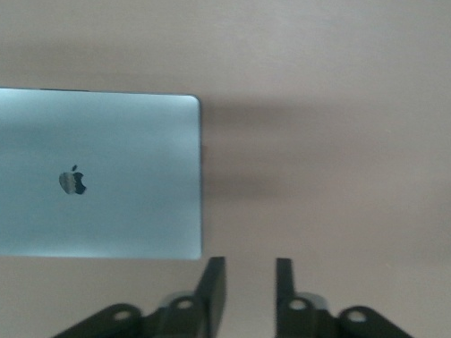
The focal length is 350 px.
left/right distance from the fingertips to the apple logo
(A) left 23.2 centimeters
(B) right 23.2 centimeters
A
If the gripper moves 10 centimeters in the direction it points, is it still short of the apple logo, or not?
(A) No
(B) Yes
B
